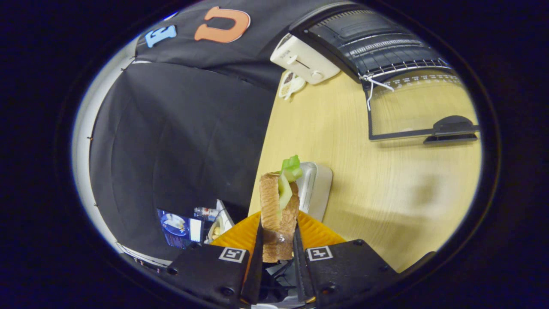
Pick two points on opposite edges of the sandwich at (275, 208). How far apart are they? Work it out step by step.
True size ≈ 3.1 cm
Endpoints: (260, 208), (298, 208)
Size in pixels = 298 - 260 = 38 px
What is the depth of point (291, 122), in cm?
42.0
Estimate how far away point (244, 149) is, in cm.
96.6
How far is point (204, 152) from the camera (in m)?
0.860
